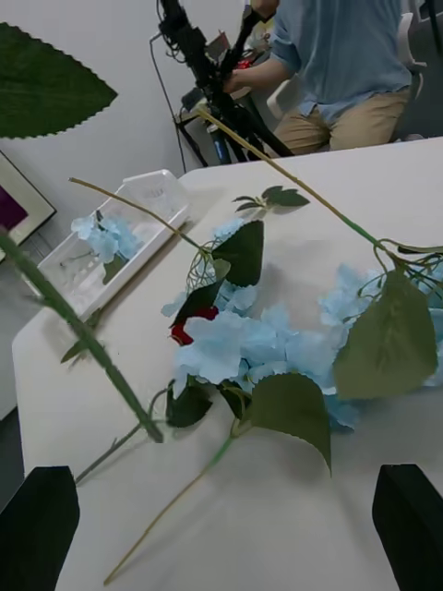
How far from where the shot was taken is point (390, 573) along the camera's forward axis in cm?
21.7

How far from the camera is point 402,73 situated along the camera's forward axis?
1.250 metres

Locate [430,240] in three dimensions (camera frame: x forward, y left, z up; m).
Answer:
(0.378, -0.225, 0.059)

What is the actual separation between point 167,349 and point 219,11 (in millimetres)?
2641

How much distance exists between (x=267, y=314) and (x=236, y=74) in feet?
4.468

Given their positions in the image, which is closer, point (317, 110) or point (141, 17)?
point (317, 110)

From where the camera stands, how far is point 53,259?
0.891 meters

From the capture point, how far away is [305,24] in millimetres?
1278

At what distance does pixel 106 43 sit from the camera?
212.7cm

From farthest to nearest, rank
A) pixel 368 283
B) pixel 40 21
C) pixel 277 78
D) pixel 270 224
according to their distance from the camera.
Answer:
1. pixel 40 21
2. pixel 277 78
3. pixel 270 224
4. pixel 368 283

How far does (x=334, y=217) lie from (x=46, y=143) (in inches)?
84.05

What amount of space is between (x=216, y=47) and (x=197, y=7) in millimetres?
673

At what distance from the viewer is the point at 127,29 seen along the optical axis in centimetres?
216.9

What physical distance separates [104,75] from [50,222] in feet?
3.104

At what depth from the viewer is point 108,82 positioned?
2.190 metres

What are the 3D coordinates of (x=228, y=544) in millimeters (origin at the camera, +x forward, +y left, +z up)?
(283, -9, -195)

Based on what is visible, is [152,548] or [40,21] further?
[40,21]

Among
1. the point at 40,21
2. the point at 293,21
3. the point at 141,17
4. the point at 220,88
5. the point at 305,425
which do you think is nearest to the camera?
the point at 305,425

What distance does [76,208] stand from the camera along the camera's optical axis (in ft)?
7.512

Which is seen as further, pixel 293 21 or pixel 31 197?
pixel 31 197

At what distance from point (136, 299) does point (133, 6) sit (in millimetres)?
2317

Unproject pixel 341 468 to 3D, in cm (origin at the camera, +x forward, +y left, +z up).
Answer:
(27.4, -9.4, -13.1)

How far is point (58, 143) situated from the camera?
2.148 meters
